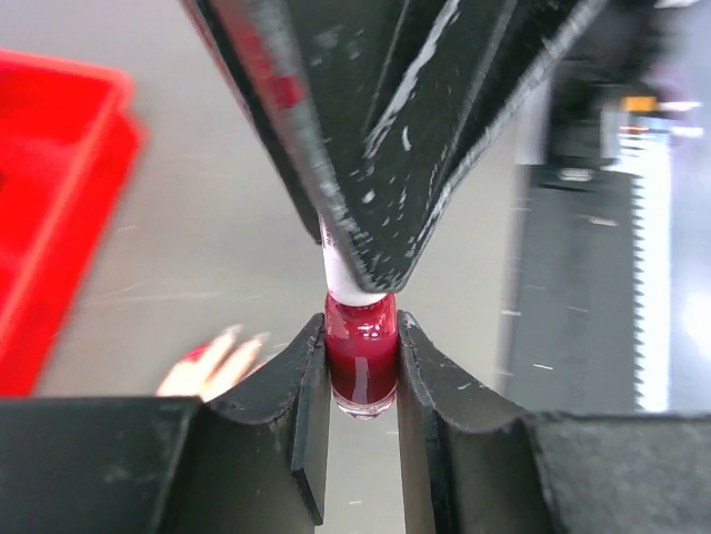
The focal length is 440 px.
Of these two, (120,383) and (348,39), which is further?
(120,383)

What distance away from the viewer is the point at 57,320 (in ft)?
1.283

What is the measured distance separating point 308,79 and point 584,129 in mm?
442

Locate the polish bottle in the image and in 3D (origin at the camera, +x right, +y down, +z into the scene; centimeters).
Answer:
(362, 378), at (0.0, 3.0, 11.7)

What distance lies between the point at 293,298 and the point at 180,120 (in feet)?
0.779

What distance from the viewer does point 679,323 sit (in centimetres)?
37.5

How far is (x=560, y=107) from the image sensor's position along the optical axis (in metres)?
0.428

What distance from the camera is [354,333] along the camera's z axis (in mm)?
110

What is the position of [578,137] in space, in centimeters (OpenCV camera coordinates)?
(21.4, -12.8, 42.4)

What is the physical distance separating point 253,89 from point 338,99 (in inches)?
0.52

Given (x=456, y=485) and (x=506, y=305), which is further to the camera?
(x=506, y=305)

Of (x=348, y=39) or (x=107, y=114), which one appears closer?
(x=348, y=39)

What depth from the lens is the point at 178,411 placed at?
37 millimetres

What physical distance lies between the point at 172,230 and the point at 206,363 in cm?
14.2

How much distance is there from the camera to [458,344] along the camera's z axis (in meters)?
0.381

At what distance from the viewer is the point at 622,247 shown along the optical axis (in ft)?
1.304

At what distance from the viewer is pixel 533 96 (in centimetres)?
45.2

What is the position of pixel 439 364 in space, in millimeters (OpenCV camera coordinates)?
(18, 22, 99)
